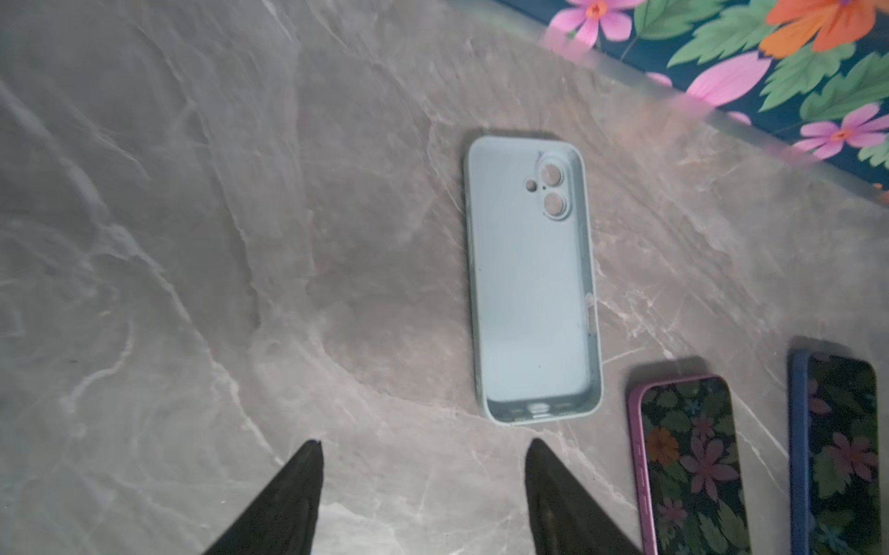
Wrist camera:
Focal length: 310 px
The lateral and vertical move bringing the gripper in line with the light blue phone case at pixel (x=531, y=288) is 6.4 centimetres right and 0.1 centimetres up.
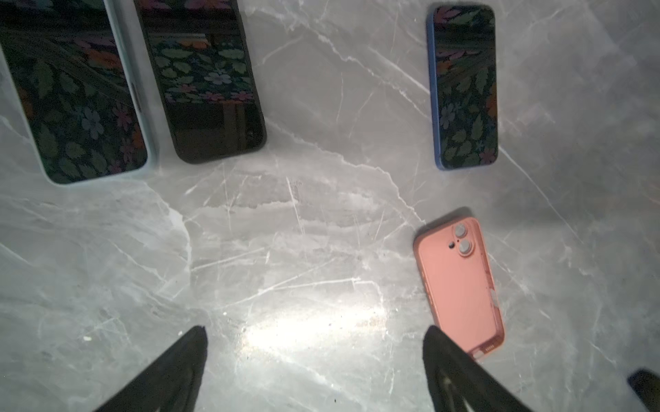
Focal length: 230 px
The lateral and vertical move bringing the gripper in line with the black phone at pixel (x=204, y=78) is 8.7 centimetres left and 9.2 centimetres up.
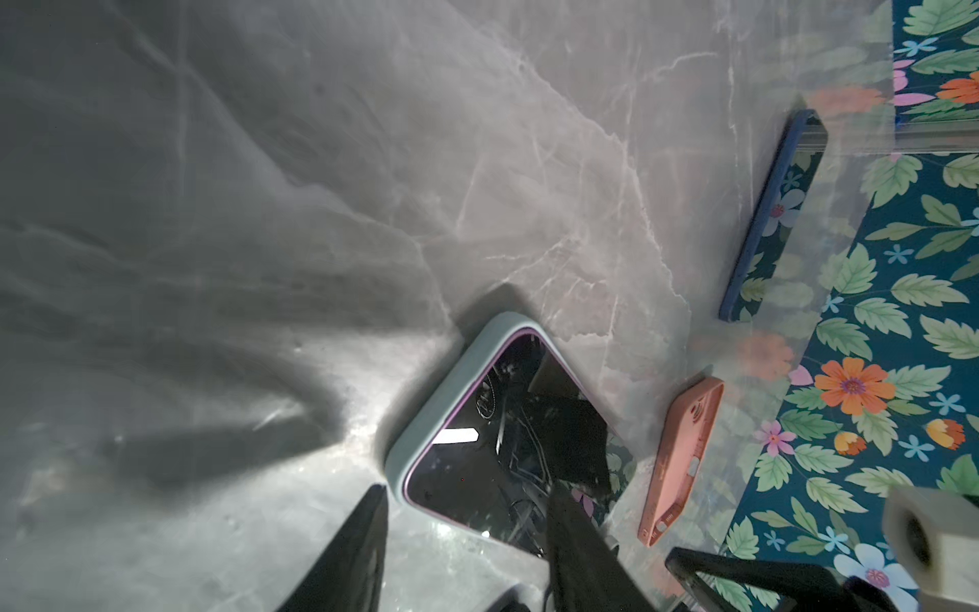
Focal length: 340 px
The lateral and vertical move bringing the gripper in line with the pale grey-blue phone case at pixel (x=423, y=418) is 1.5 centimetres left and 0.5 centimetres up.
